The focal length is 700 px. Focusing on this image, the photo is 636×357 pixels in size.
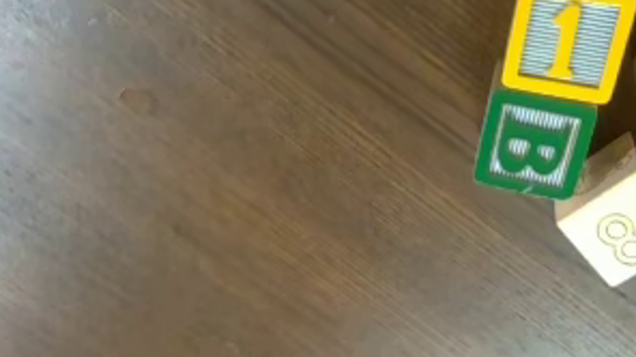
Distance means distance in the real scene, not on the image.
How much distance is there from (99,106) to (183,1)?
0.055 meters

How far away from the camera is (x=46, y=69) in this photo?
10.50 inches

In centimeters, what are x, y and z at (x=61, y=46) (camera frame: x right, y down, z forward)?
(-8.9, -4.6, 26.1)

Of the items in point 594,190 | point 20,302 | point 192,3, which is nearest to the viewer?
point 594,190

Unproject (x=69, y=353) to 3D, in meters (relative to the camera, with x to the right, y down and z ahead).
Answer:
(-0.112, 0.081, 0.332)

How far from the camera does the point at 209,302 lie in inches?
11.60

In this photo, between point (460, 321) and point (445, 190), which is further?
point (460, 321)

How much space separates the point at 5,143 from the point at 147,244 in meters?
0.066

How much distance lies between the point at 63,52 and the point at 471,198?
0.503 feet

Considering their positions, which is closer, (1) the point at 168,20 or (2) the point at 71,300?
(1) the point at 168,20

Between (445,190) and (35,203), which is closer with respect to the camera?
(445,190)

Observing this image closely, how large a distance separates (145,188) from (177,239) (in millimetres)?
24

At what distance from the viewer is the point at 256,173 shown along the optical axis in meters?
0.261

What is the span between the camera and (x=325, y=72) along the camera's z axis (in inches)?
9.29

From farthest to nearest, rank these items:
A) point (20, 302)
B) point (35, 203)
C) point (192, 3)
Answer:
point (20, 302), point (35, 203), point (192, 3)

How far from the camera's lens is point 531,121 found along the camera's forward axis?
0.626ft

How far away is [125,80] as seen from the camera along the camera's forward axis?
25.9 centimetres

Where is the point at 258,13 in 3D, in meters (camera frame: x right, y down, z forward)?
(-0.018, -0.053, 0.234)

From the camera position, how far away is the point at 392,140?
24.0 centimetres

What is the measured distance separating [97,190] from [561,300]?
0.601ft

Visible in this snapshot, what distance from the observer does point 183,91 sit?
254mm

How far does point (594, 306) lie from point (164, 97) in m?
0.173

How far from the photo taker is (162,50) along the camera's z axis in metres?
0.250
